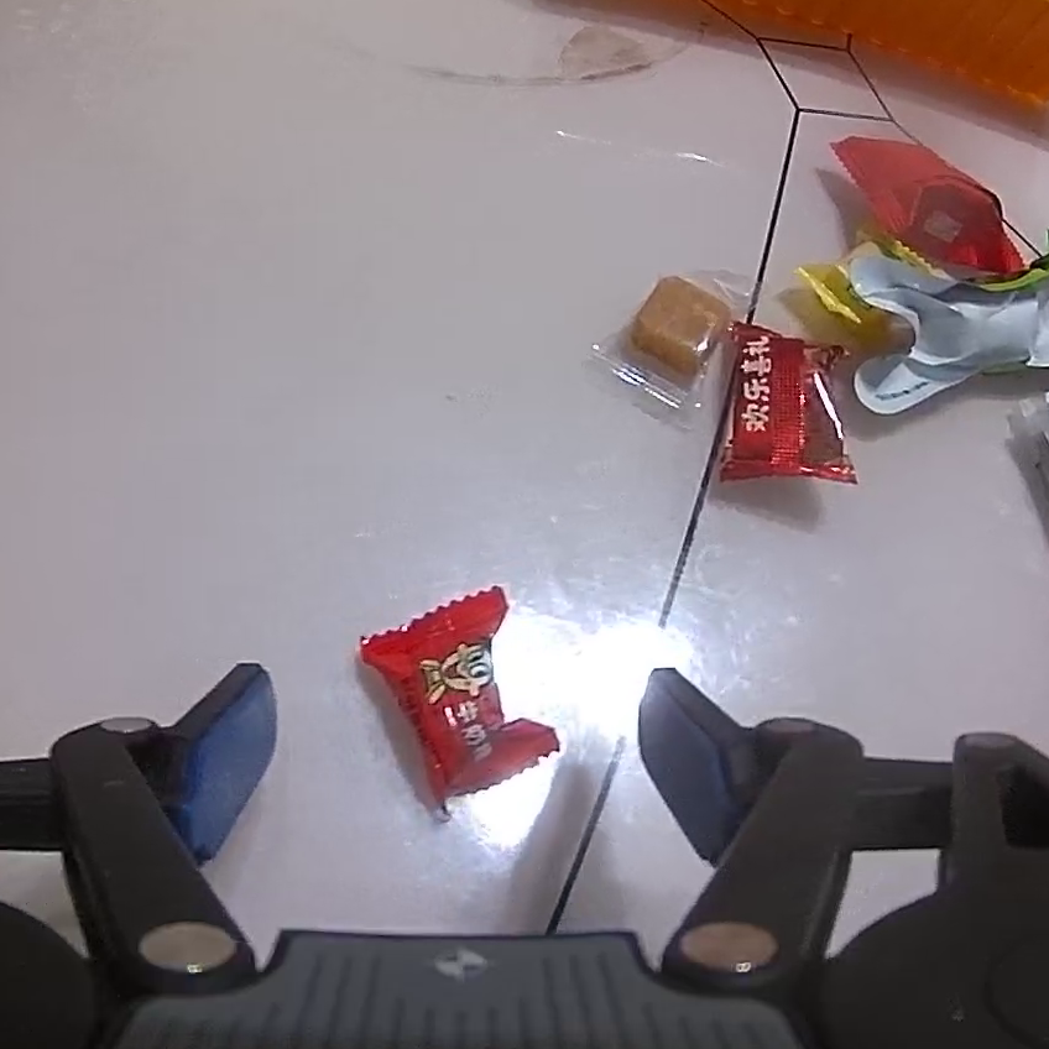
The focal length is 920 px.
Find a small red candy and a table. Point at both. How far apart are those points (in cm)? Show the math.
Small red candy: pixel (462, 706), depth ≈ 17.4 cm
Table: pixel (113, 296), depth ≈ 23.5 cm
Difference in the image plane ≈ 13.2 cm
Depth difference = 23.5 − 17.4 = 6.1 cm
Distance = √(difference in the image plane² + depth difference²) = √(13.2² + 6.1²) = 14.5 cm
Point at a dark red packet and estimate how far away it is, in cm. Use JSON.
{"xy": [783, 407], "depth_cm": 22.3}
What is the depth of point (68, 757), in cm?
9.1
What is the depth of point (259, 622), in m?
0.197
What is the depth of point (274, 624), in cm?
19.8
